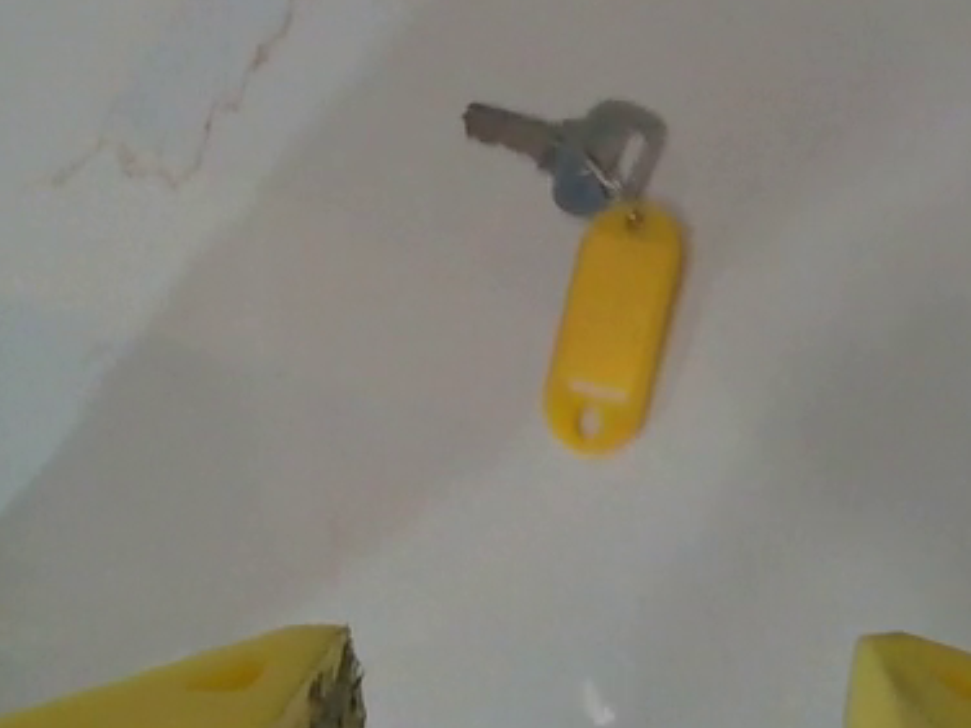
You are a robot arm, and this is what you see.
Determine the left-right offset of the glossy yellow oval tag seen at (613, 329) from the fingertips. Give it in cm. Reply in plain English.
Something like 0.2 cm to the right.

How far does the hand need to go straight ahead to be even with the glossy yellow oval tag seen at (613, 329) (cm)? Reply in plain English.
About 10.1 cm.

